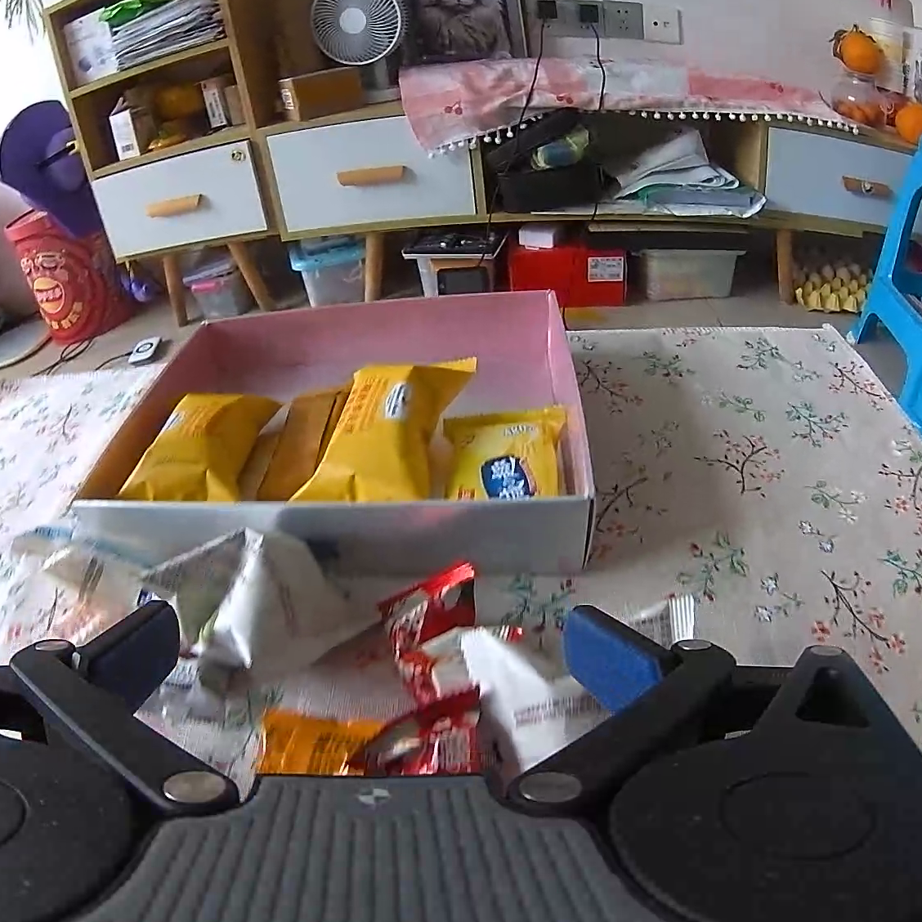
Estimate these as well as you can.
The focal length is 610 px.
Is it wrong to say the yellow chip packet located at (199, 456) isn't to the left of the white packet located at (534, 703)?
A: no B: yes

B

If this picture were projected onto a screen, which side would the pink box located at (289, 353) be on for the audience in front: right or left?
A: right B: left

B

Because of the yellow chip packet located at (199, 456), which side of the frame is the risky lane, right or left?
A: right B: left

B

Panning which way, right or left, would be a mistake if you want the floral cloth located at (775, 512) centred in the shot?
A: right B: left

B

Taking image rows numbered from the bottom, is the row of the yellow chip packet located at (199, 456) minus the row of the white packet located at (534, 703) negative or positive?
A: negative B: positive

B

